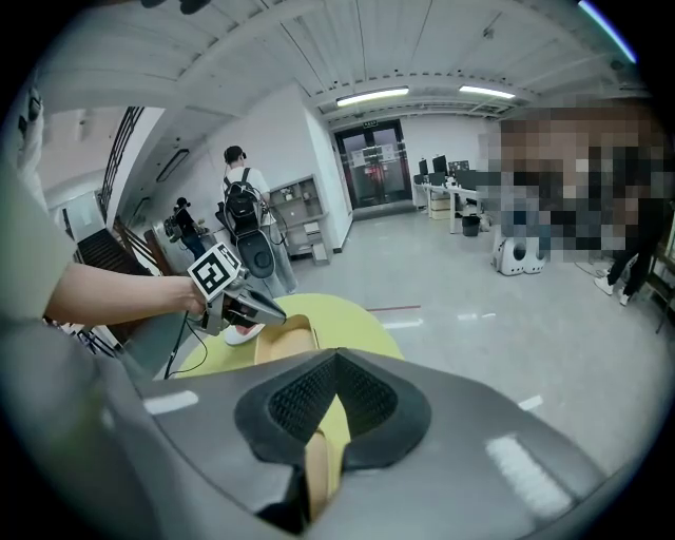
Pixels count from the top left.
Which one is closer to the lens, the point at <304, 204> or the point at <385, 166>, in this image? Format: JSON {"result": "point at <304, 204>"}
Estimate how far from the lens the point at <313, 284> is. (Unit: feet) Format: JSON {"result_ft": 6.4}
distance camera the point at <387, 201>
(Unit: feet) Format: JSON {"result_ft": 13.9}
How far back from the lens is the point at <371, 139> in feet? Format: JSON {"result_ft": 11.3}
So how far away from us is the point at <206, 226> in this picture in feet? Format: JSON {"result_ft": 8.8}
